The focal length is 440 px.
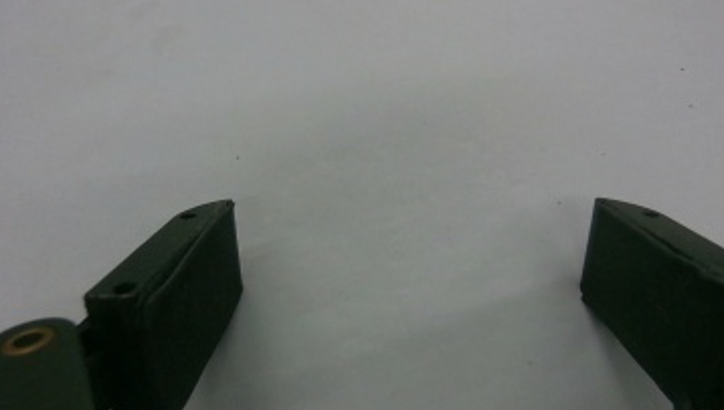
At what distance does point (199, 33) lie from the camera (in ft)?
0.421

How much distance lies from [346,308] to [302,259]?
0.015 m

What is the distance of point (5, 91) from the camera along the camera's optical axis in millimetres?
120

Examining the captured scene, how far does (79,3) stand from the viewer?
5.29 inches

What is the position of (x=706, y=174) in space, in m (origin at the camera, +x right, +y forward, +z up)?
(0.080, 0.099, 0.007)

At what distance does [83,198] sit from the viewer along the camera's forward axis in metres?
0.104

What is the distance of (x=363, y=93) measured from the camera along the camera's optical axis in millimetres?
115

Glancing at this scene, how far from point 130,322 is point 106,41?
3.78 inches

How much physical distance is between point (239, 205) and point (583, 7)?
11.7 cm

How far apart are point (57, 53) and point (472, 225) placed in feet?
0.408

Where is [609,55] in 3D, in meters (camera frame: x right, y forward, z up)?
(0.070, 0.119, 0.042)

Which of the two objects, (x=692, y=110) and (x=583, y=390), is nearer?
(x=583, y=390)

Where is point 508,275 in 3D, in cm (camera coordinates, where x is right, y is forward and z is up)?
(3.0, 9.1, -1.5)

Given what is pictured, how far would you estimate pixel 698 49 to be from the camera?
0.119 meters

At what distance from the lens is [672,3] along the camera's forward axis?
13.0 centimetres

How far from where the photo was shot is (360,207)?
0.100 meters

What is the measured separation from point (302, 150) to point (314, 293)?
36mm

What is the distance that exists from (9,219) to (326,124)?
0.250 ft

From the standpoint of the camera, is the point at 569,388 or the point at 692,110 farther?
the point at 692,110

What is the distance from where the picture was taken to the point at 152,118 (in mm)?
115

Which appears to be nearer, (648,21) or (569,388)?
(569,388)
